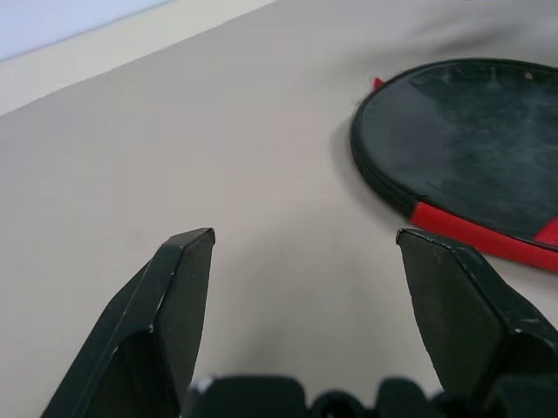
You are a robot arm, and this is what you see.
Please report the distance between the lens and point x=198, y=301.
=> Approx. 3.3 inches
Between point x=197, y=286 and point x=404, y=200, which is at greater depth?
=> Point x=404, y=200
What's the additional depth of point x=418, y=69 compared with point x=175, y=252?
=> Approx. 7.3 inches
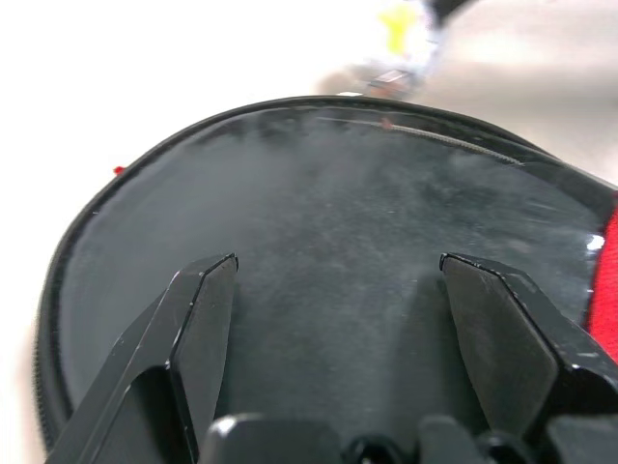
Please report the distance between the lens and point x=369, y=424.
=> Approx. 3.3 inches
Between point x=317, y=145 and point x=533, y=293, which is at greater depth?
=> Point x=317, y=145
What's the additional depth of point x=64, y=247 compared with point x=496, y=322?
=> Approx. 1.9 inches
